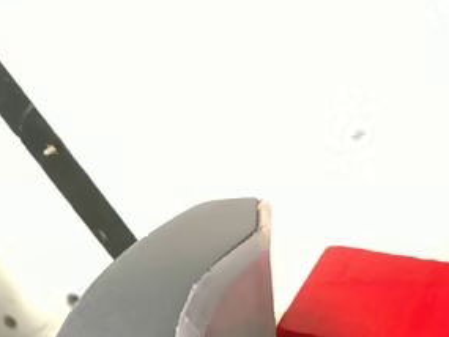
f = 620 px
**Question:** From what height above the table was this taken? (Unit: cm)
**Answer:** 23.1

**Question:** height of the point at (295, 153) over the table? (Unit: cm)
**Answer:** 0.0

